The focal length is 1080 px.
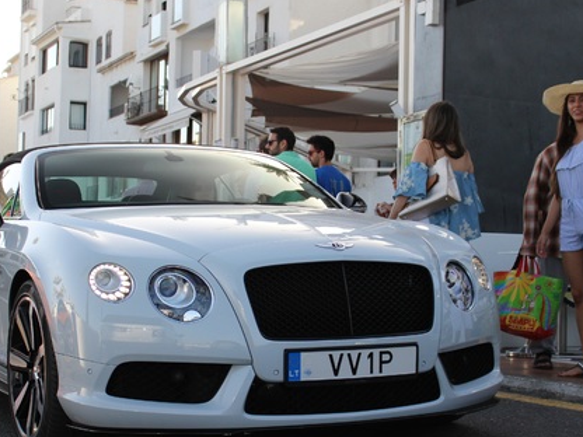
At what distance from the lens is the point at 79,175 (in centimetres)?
518

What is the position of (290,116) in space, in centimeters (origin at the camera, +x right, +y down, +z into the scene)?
(-1, -162, 1719)

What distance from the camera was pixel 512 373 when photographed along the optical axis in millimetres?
6673

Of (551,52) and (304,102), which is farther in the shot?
(304,102)

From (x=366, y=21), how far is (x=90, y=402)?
792 centimetres

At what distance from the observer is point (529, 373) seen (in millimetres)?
6664

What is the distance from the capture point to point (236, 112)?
14.5 m

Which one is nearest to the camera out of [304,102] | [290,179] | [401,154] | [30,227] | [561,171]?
[30,227]

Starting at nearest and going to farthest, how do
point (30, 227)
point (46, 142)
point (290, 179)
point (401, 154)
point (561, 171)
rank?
point (30, 227)
point (290, 179)
point (561, 171)
point (401, 154)
point (46, 142)

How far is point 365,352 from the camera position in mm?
3841

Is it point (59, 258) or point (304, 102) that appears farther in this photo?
point (304, 102)

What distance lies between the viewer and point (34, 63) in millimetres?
58337

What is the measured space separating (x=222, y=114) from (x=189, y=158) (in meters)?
9.20

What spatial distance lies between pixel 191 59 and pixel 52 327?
37.6 meters

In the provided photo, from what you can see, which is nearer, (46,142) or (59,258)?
(59,258)

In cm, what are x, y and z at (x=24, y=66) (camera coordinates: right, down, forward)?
(-1538, -876, 6188)

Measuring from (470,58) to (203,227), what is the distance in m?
6.43

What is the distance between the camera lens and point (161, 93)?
42.8 meters

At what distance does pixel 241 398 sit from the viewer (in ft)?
12.2

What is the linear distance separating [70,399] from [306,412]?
844mm

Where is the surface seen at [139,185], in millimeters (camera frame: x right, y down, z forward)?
(-728, -158, 5138)

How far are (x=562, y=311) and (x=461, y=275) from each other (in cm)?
435

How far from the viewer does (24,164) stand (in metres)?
5.39
